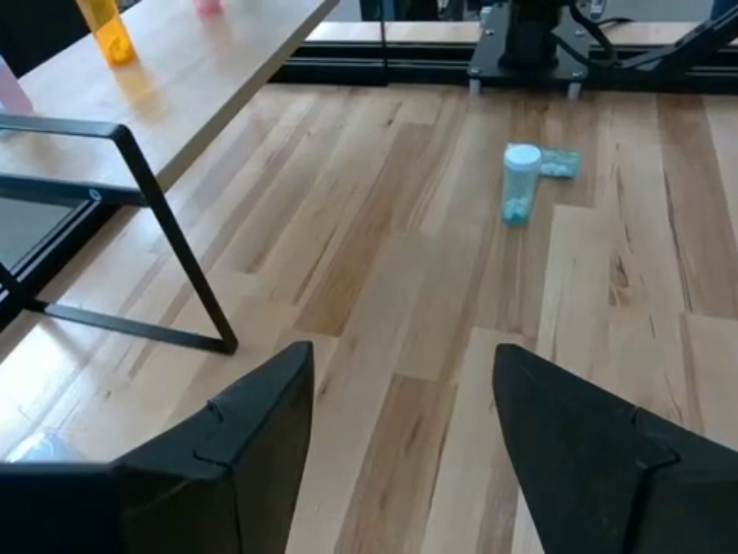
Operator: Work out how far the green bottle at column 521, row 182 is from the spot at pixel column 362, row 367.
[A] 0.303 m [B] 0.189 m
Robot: [B]
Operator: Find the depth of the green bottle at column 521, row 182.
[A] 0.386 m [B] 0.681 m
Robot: [A]
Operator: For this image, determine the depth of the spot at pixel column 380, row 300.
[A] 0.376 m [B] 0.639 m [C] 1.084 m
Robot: [A]
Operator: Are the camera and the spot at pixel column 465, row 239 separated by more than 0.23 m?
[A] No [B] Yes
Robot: [B]
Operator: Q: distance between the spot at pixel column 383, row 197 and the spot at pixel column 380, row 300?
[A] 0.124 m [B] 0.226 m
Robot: [A]
